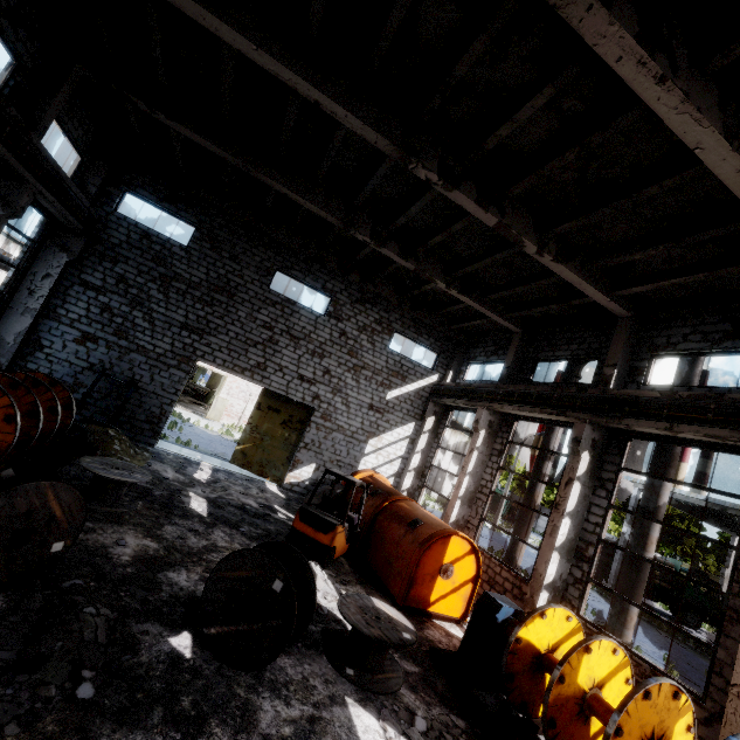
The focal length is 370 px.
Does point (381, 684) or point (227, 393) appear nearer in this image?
point (381, 684)

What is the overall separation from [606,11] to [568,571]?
12.1 metres

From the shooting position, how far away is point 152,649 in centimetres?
505

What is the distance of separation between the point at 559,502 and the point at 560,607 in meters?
4.36

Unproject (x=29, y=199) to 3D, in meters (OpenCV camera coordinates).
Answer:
(-9.26, -4.64, 10.17)

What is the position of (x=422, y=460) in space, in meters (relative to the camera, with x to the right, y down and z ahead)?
(2.66, 4.57, 18.97)

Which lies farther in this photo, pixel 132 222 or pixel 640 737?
pixel 132 222

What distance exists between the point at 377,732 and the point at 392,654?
84.7 inches

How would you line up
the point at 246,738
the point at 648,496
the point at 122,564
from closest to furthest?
the point at 246,738, the point at 122,564, the point at 648,496

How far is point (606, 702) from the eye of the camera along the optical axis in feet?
19.1

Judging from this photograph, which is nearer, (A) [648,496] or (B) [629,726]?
(B) [629,726]

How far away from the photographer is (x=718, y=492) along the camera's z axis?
8433mm

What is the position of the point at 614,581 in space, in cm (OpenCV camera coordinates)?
(1693, 1468, 2595)

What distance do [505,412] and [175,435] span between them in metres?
17.3

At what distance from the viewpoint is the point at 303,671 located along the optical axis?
19.1 ft

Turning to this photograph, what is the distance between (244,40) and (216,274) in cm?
961

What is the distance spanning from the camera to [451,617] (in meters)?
9.88

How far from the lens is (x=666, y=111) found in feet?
19.3

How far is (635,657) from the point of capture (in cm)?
848

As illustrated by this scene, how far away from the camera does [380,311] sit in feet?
61.2

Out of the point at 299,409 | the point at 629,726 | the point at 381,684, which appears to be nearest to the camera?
the point at 629,726

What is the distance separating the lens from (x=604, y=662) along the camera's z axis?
241 inches

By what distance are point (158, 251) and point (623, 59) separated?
15.7m
